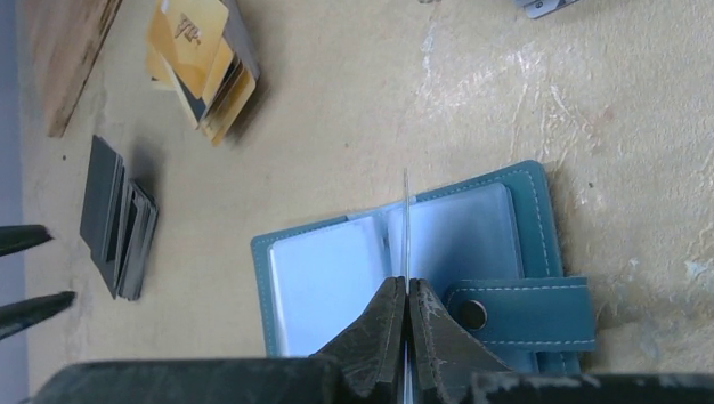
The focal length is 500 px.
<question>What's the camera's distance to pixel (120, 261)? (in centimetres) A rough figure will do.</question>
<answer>Somewhere near 40 centimetres.</answer>
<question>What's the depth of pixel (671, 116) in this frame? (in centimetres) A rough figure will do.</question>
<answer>The depth is 14 centimetres.</answer>
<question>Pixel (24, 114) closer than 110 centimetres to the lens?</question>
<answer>Yes</answer>
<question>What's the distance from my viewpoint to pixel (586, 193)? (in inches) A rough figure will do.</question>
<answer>Around 6 inches.</answer>
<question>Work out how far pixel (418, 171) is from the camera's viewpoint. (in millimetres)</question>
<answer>It's 210 millimetres away.</answer>
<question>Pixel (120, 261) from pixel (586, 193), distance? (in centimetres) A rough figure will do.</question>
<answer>approx 35 centimetres</answer>
